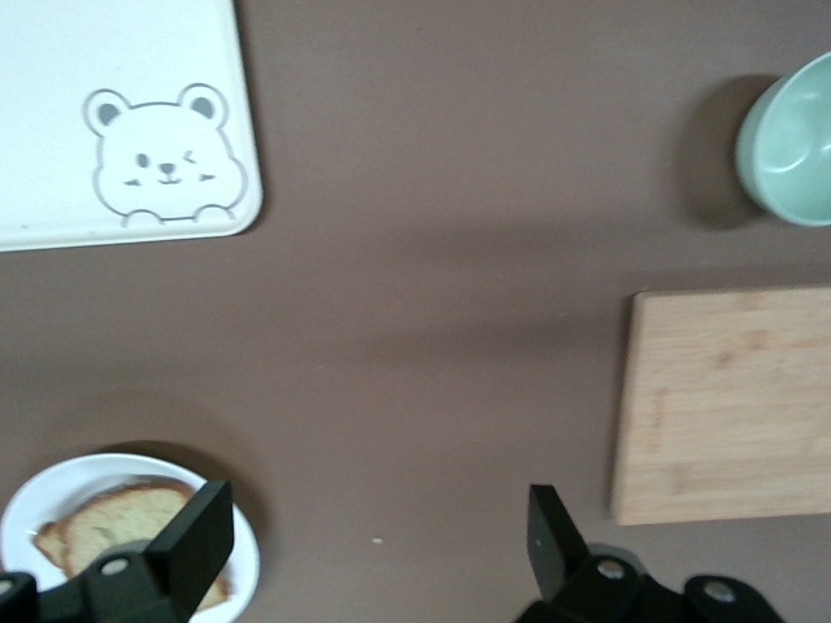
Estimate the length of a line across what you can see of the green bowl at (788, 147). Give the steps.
Actual span ~ 9.6 cm
Edge pixels: (782, 78), (782, 218)
Span in pixels = 218 - 78 = 140 px
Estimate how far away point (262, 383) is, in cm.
45.1
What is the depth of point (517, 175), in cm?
40.6
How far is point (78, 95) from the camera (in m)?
0.371
